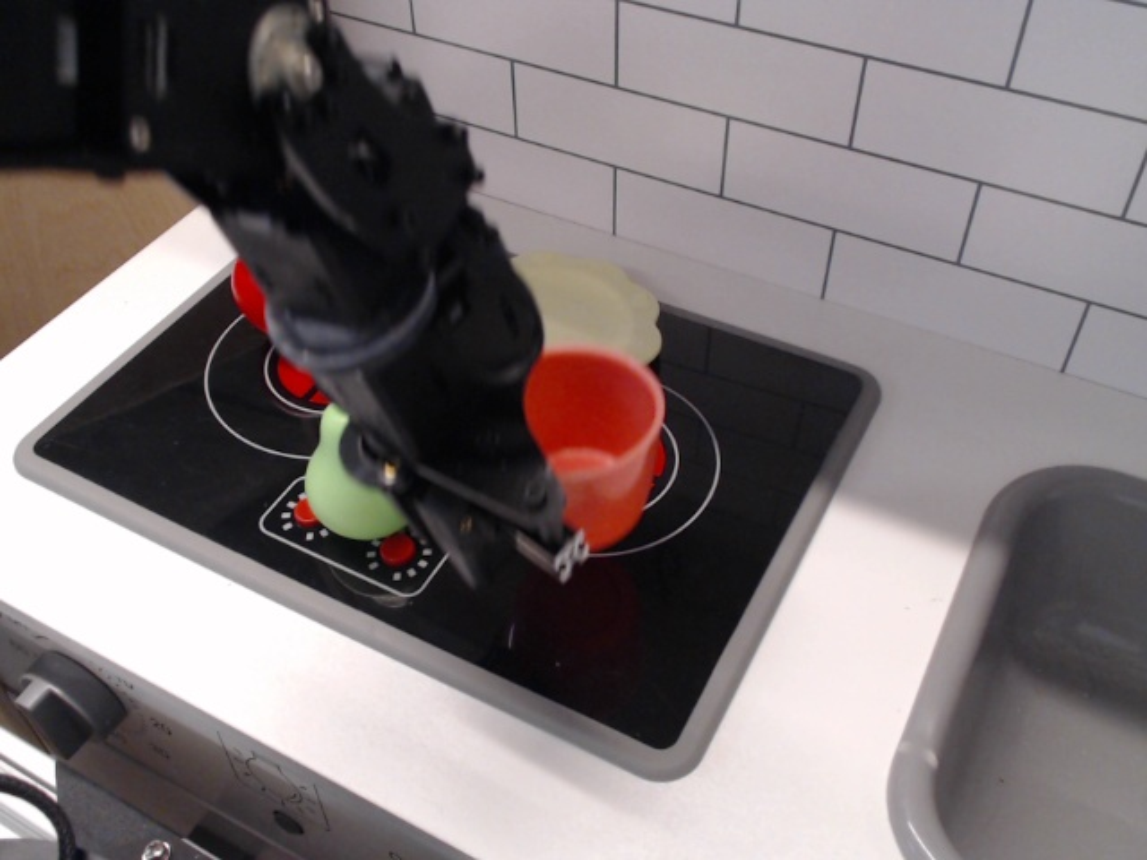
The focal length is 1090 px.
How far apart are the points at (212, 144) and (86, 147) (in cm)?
1.9
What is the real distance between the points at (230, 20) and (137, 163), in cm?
2.8
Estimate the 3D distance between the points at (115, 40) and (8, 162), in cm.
2.3
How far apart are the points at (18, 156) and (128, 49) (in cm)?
2.2
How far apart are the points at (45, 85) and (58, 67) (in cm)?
0.3
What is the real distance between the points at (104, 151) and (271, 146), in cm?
3.1
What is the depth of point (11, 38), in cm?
14.4
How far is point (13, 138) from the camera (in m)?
0.149
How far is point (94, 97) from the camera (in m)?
0.160
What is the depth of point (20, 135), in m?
0.149
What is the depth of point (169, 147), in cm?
16.4
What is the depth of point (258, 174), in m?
0.184
